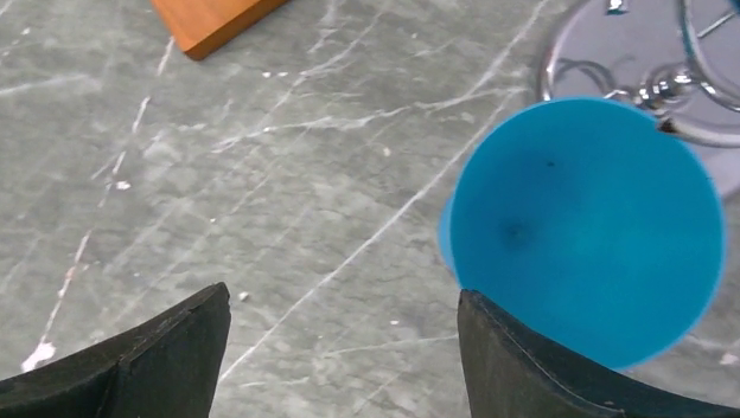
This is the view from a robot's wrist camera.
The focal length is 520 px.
From where the picture was taken, the spot at pixel 595,30 is about 30.5 centimeters away.
The spot at pixel 592,60 lies at roughly 30.5 centimeters from the camera.
From the lens, the spot at pixel 294,147 is about 33.4 centimeters away.
From the viewpoint of this photo, the spot at pixel 375,339 is 32.3 centimeters away.
Measured from the camera, the spot at pixel 658,250 is 17.7 centimeters away.
The segment joining the spot at pixel 23,207 and the spot at pixel 658,250 has a length of 37.8 centimeters.
From the spot at pixel 294,147 to the spot at pixel 375,339 it is 13.3 centimeters.
By my estimate, the spot at pixel 23,207 is 34.7 centimeters from the camera.
